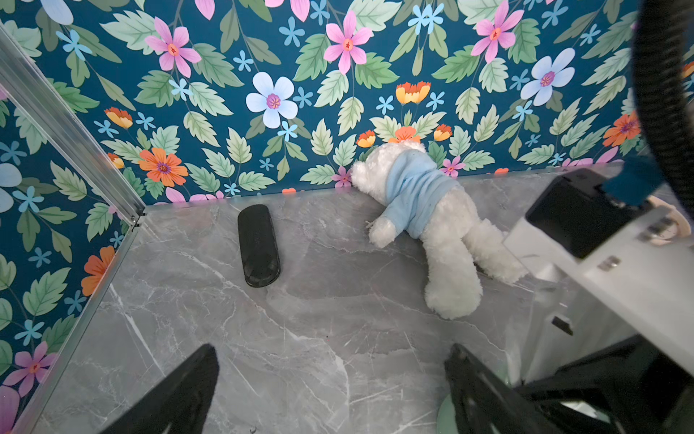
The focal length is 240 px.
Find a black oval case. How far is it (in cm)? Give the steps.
Pixel: (259, 246)
Edges: (240, 248), (276, 243)
Apparent size = √((276 − 240)² + (248 − 243)²) = 36 px
True size ≈ 6.1 cm
Distance from the camera = focal length × true size ÷ apparent size = 240 × 6.1 ÷ 36 = 40.7 cm
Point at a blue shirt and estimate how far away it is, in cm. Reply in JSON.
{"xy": [424, 209], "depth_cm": 37.0}
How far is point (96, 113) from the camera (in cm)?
40.9
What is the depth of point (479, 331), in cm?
34.3
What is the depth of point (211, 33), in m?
0.35
